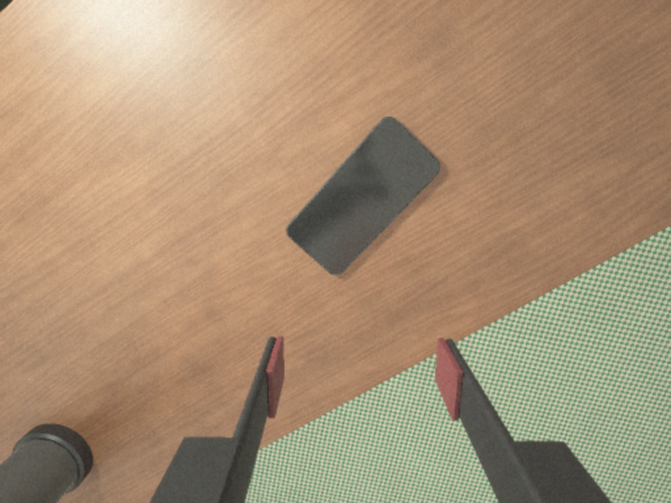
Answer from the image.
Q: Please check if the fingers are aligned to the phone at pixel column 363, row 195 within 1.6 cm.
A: no
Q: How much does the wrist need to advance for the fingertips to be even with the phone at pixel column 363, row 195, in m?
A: approx. 0.245 m
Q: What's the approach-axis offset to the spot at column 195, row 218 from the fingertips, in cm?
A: approx. 26.3 cm
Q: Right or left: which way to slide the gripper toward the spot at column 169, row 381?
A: left
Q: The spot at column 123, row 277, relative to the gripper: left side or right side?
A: left
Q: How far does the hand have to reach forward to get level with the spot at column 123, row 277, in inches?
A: approx. 10.6 in
